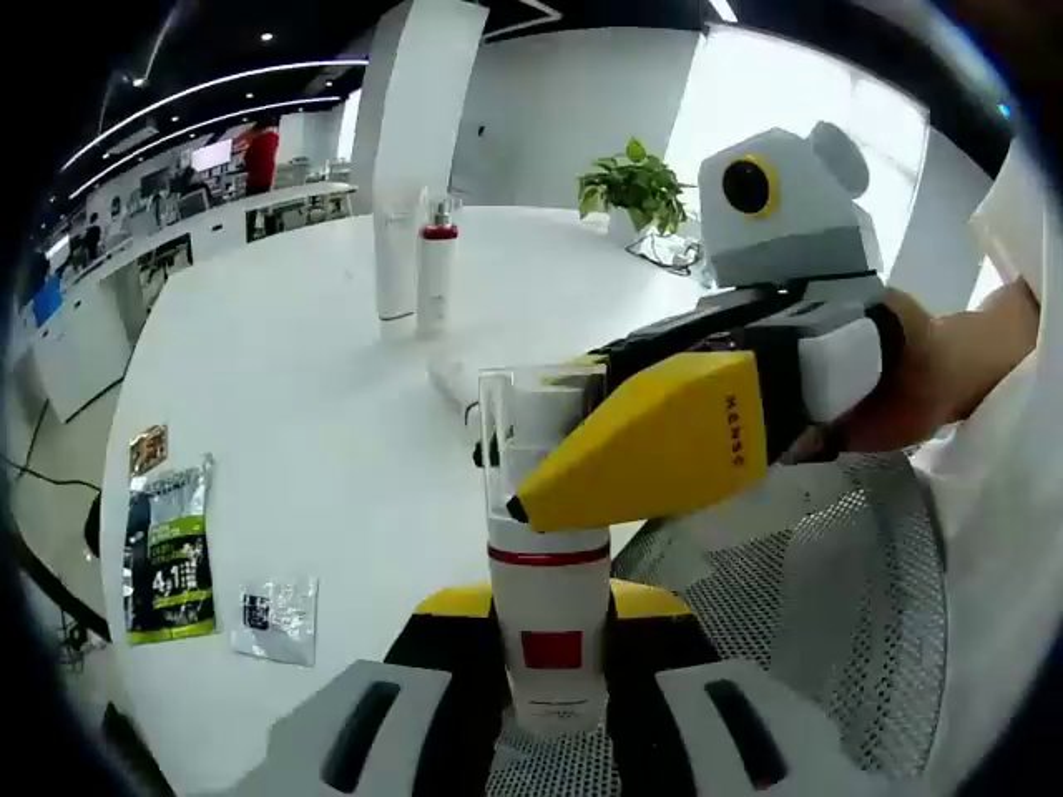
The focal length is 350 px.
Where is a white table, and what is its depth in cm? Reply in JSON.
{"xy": [283, 384], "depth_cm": 28.3}
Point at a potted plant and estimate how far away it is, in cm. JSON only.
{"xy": [638, 181], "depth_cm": 90.1}
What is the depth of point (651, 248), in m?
1.030
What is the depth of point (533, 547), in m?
0.076
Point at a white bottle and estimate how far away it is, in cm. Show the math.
Position in the image: (547, 638)
Endpoints: (488, 553), (608, 549)
Size in the image = sqrt((608 - 488)**2 + (553 - 549)**2) = 120 px
True size ~ 2.8 cm
Depth = focal length * true size / size in the image = 350 * 2.8 / 120 = 8.2 cm
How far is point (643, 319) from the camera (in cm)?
56.3
